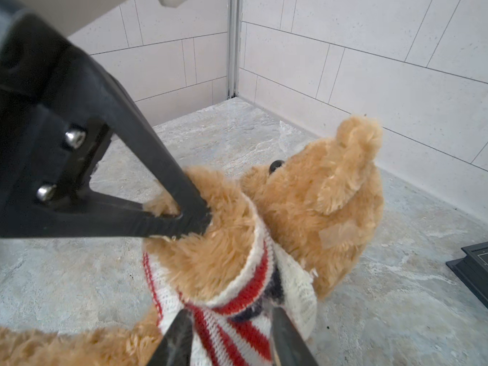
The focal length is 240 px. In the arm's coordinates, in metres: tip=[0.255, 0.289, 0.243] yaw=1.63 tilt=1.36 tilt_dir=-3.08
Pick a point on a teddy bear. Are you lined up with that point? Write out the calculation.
Teddy bear: at (285, 238)
Going straight down, the gripper lands at: (222, 358)
Gap right in the picture ≈ 0.039 m
Gap up in the picture ≈ 0.055 m
Picture right, in the arm's axes = (cos(yaw), sin(yaw)) = (cos(1.63), sin(1.63)) = (-0.059, 0.998)
Picture up, in the arm's axes = (-sin(yaw), cos(yaw)) = (-0.998, -0.059)
Move = gap right * picture right + gap up * picture up = 0.039 * (-0.059, 0.998) + 0.055 * (-0.998, -0.059) = (-0.057, 0.036) m
Goal = tip + move = (0.255, 0.289) + (-0.057, 0.036) = (0.198, 0.325) m
Distance to move = sqrt((-0.057)^2 + 0.036^2) = 0.067 m
Lined up (within 0.02 m)? 0.067 >= 0.02, so no
